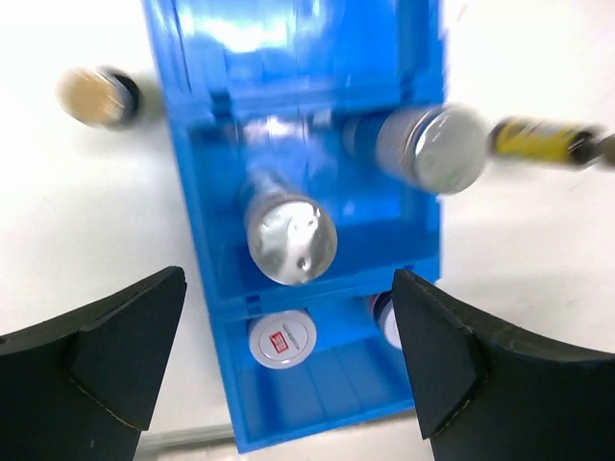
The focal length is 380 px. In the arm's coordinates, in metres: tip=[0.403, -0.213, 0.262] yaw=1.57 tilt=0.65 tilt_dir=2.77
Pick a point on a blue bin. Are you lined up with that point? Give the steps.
Blue bin: at (242, 62)
Where the gripper would land, going straight down: (232, 183)
Error right in the image ≈ 0.013 m
Error up in the image ≈ 0.111 m
Image right, in the arm's axes = (cos(yaw), sin(yaw)) = (cos(1.57), sin(1.57)) = (0.001, 1.000)
Image up, in the arm's axes = (-sin(yaw), cos(yaw)) = (-1.000, 0.001)
Move = error right · image right + error up · image up = 0.013 · (0.001, 1.000) + 0.111 · (-1.000, 0.001) = (-0.111, 0.013) m
New position = tip + move = (0.403, -0.213) + (-0.111, 0.013) = (0.292, -0.200) m
Length of the move = √((-0.111)² + 0.013²) = 0.112 m
Lined up (within 0.02 m)? 0.112 ≥ 0.02, so no
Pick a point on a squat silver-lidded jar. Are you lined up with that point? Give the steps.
Squat silver-lidded jar: at (291, 230)
Where the gripper would land, going straight down: (232, 183)
Error right in the image ≈ 0.024 m
Error up in the image ≈ -0.009 m
Image right, in the arm's axes = (cos(yaw), sin(yaw)) = (cos(1.57), sin(1.57)) = (0.001, 1.000)
Image up, in the arm's axes = (-sin(yaw), cos(yaw)) = (-1.000, 0.001)
Move = error right · image right + error up · image up = 0.024 · (0.001, 1.000) + (-0.009) · (-1.000, 0.001) = (0.009, 0.024) m
New position = tip + move = (0.403, -0.213) + (0.009, 0.024) = (0.412, -0.189) m
Length of the move = √(0.009² + 0.024²) = 0.026 m
Lined up (within 0.02 m)? 0.026 ≥ 0.02, so no
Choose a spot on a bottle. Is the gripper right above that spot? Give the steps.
Bottle: at (432, 148)
Where the gripper would land, going straight down: (232, 183)
Error right in the image ≈ 0.119 m
Error up in the image ≈ 0.042 m
Image right, in the arm's axes = (cos(yaw), sin(yaw)) = (cos(1.57), sin(1.57)) = (0.001, 1.000)
Image up, in the arm's axes = (-sin(yaw), cos(yaw)) = (-1.000, 0.001)
Move = error right · image right + error up · image up = 0.119 · (0.001, 1.000) + 0.042 · (-1.000, 0.001) = (-0.042, 0.119) m
New position = tip + move = (0.403, -0.213) + (-0.042, 0.119) = (0.361, -0.094) m
Length of the move = √((-0.042)² + 0.119²) = 0.126 m
Lined up (within 0.02 m)? 0.126 ≥ 0.02, so no
